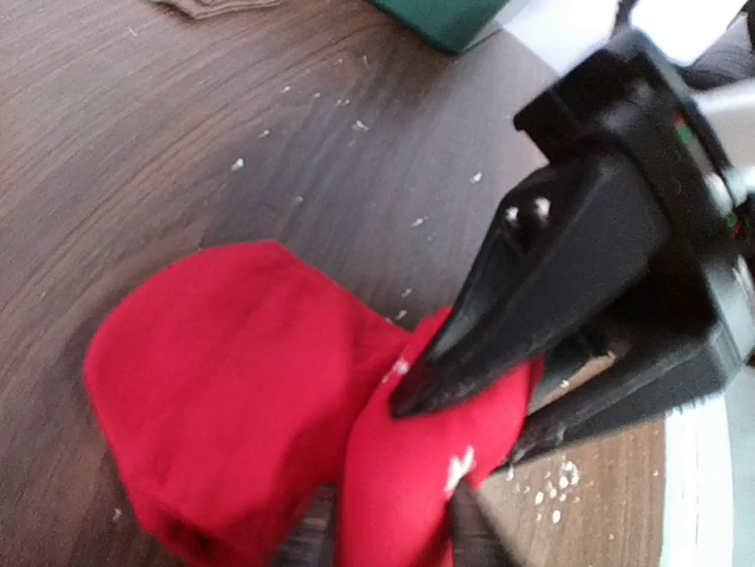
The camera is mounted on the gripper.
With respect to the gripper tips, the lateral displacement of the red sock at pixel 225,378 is 4.0 cm left.
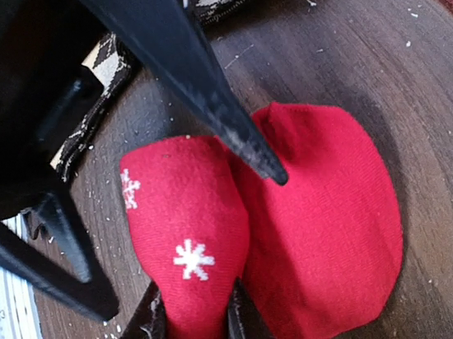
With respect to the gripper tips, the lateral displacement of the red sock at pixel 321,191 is 3.8 cm right.
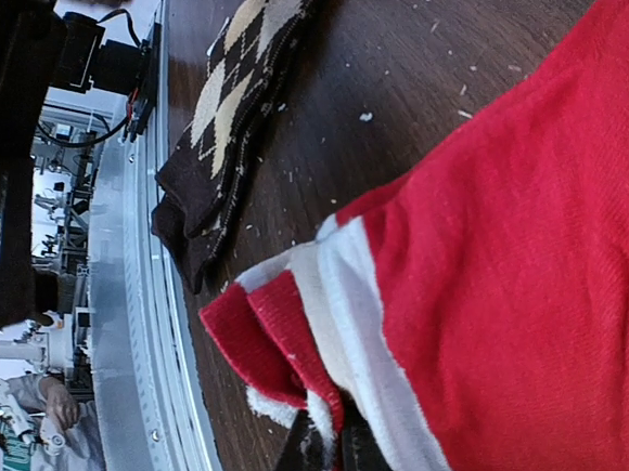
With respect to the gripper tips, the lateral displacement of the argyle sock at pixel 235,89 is 4.4 cm left.
